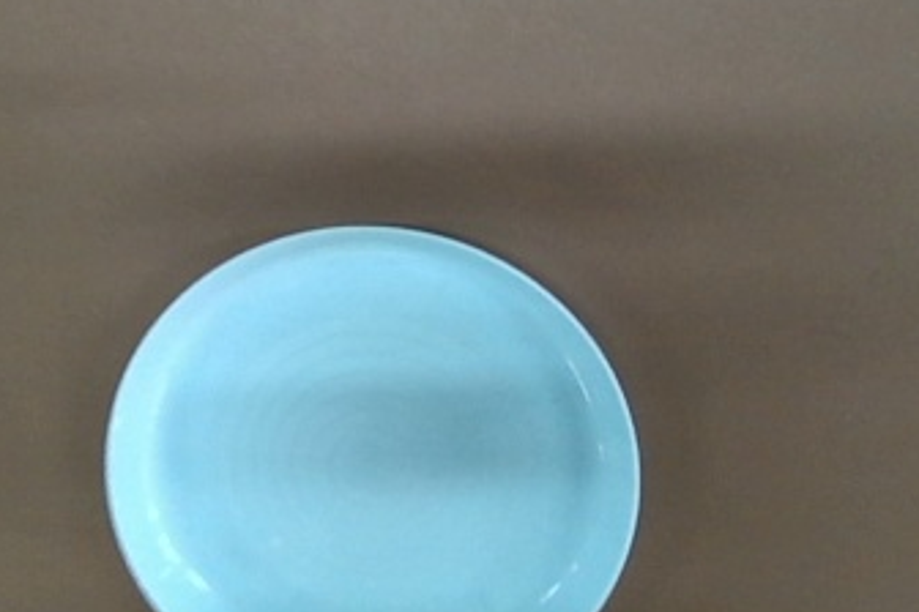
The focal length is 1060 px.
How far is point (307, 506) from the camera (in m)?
0.389
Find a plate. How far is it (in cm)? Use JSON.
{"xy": [373, 449], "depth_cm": 38.1}
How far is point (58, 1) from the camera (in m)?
0.350
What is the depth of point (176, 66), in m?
0.353
